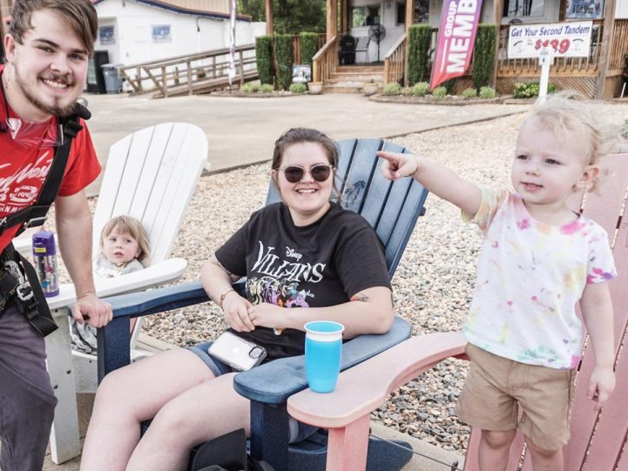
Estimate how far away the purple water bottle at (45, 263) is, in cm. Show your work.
Endpoints: (42, 229), (48, 297)
True size ≈ 24.5 cm
Size in the image = sqrt((48 - 42)^2 + (297 - 229)^2) = 68 px
Focal length ≈ 660 px
Distance = focal length * true size / size in the image = 660 * 24.5 / 68 = 237.8 cm
